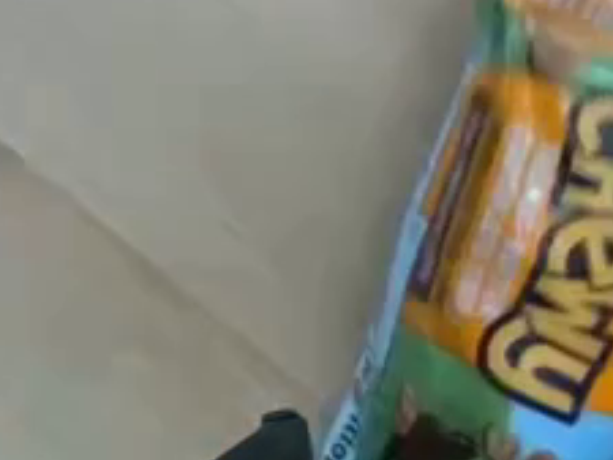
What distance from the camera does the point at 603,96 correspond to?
8.9cm

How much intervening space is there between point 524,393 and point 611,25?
0.039 metres

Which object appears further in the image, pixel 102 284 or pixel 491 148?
pixel 102 284

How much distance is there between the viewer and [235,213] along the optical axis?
11.6cm

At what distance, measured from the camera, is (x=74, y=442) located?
12.7 cm

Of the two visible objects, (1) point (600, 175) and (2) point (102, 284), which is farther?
(2) point (102, 284)

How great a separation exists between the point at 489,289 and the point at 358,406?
0.022 meters

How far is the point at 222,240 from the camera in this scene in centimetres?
11.7

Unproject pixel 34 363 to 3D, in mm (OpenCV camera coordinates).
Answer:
(-37, 18, 125)

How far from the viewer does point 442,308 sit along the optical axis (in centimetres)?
9.5

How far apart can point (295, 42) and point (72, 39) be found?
0.028 metres

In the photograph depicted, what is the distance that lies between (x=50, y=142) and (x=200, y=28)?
0.025 metres

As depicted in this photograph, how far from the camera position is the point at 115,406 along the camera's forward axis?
0.408ft

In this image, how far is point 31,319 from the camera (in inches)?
4.88

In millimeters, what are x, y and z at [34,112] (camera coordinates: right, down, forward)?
(-34, -14, 118)

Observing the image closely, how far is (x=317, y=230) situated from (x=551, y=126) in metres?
0.035

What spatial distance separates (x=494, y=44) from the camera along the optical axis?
0.311ft

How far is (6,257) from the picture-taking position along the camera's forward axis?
123 mm

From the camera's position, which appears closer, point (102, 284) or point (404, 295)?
point (404, 295)

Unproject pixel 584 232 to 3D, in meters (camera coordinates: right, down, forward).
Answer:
(0.029, 0.000, 0.091)

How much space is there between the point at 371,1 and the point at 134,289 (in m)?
0.048
